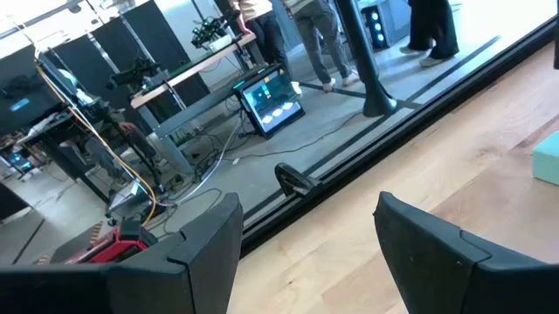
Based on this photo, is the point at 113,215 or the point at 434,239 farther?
the point at 113,215

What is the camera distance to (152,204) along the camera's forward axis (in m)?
2.362

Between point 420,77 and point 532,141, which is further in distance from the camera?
point 420,77

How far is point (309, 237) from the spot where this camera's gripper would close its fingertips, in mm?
183

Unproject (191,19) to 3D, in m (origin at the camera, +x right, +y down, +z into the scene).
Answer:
(-0.903, -1.402, 2.808)

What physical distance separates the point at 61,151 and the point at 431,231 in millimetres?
3079

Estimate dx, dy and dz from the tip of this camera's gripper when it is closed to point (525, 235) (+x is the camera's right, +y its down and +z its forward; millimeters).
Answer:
(156, 33, 82)

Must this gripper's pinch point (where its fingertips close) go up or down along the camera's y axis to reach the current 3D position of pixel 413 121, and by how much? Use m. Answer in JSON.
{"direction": "up", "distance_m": 0.064}

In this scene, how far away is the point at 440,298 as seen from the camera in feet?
0.224

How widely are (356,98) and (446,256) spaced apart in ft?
8.098

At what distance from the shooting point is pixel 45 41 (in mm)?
2455

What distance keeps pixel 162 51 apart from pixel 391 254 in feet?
10.372

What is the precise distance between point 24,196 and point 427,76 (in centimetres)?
443.8

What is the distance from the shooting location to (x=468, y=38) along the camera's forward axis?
2.314 meters

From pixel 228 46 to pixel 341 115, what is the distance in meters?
1.016

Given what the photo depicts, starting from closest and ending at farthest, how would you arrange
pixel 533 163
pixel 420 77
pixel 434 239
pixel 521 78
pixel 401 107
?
pixel 434 239, pixel 533 163, pixel 521 78, pixel 401 107, pixel 420 77

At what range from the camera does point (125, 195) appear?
247.0 centimetres

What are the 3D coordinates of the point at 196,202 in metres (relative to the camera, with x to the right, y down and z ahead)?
(-0.657, 0.330, 2.160)

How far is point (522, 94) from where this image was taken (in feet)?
0.989

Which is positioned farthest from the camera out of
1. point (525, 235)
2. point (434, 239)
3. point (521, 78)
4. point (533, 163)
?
point (521, 78)

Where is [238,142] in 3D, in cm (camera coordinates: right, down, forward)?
(-43.5, -16.8, 279.9)

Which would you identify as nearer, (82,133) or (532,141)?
(532,141)

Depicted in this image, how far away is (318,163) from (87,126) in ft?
5.995

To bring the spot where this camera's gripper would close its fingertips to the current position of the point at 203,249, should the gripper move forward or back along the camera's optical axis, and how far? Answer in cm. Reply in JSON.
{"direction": "back", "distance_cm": 4.3}

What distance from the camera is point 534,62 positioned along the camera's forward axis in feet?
1.102

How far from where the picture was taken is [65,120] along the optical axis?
7.116ft

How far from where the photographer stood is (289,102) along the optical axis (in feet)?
8.463
